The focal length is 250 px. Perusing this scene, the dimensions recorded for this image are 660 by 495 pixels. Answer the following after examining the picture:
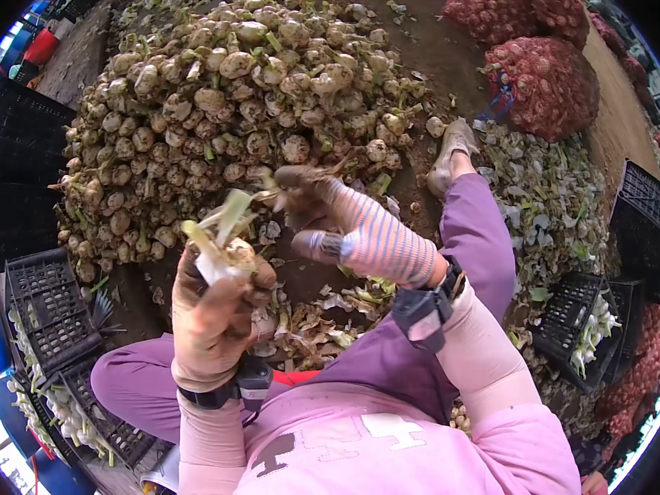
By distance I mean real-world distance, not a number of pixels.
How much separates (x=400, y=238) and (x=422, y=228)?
42.9cm

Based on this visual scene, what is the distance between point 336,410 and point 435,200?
0.53 m

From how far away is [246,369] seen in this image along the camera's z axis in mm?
214

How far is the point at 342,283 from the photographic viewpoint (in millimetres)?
584

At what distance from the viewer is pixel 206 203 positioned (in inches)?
21.62

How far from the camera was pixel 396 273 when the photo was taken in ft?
0.69

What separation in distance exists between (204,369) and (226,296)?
0.255 feet

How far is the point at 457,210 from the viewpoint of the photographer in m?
0.39

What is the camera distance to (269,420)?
264 millimetres

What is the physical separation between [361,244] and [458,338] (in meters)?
0.14

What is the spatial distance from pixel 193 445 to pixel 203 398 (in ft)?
0.31

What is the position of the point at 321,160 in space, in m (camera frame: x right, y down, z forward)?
(-0.017, -0.191, 0.532)

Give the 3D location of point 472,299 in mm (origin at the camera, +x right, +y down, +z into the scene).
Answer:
(141, 50, 219)

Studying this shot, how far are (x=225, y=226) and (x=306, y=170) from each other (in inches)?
3.68

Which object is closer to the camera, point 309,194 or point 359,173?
point 309,194

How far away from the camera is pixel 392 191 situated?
594 millimetres

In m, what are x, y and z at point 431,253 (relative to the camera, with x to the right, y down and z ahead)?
(0.090, 0.004, 0.212)

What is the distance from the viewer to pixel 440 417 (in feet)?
0.91

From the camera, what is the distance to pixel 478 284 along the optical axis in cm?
26.4
